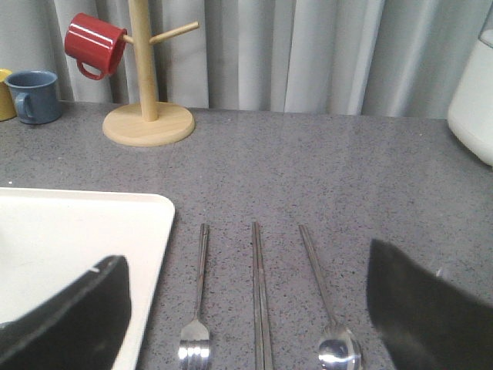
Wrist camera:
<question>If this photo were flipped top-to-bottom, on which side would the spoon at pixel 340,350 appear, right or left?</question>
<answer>right</answer>
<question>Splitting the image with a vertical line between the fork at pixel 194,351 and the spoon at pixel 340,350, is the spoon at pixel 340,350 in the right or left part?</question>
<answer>right</answer>
